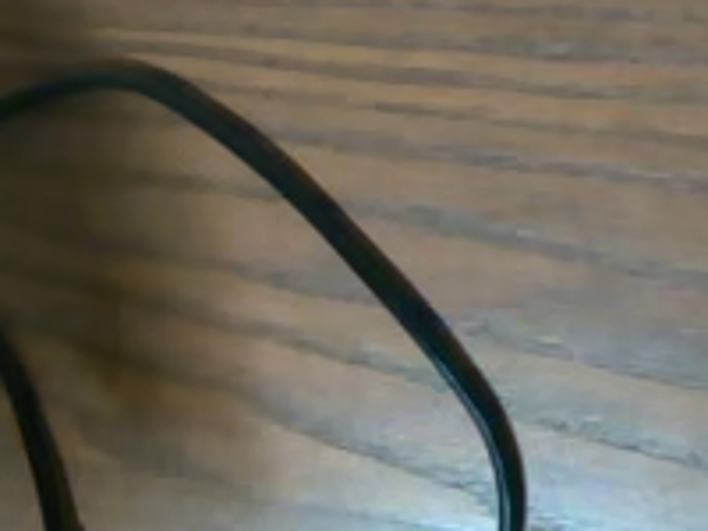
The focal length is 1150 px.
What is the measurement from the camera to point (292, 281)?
0.233 m

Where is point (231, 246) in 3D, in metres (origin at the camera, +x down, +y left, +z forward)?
(-0.004, 0.025, 0.238)

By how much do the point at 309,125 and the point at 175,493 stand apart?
0.084 meters

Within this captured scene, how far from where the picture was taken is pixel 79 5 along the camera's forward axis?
0.248 meters

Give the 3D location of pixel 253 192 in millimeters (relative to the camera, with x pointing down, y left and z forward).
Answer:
(-14, 20, 235)

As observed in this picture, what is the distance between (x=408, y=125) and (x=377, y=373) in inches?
1.91

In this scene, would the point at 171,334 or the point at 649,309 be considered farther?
the point at 171,334

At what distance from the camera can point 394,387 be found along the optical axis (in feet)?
0.743

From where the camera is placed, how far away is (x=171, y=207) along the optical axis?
0.243 metres

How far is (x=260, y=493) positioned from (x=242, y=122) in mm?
77

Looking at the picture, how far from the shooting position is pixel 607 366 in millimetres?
211

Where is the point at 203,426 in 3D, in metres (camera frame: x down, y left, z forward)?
(0.034, 0.032, 0.243)

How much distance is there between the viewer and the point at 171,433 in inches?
9.69

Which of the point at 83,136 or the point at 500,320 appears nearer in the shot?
the point at 500,320

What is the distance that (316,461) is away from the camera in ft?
0.767

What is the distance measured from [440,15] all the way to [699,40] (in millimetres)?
48

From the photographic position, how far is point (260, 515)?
0.240 meters

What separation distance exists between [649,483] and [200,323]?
0.097 metres

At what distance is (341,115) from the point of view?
227mm

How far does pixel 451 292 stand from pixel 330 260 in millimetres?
26

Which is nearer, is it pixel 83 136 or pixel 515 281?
pixel 515 281
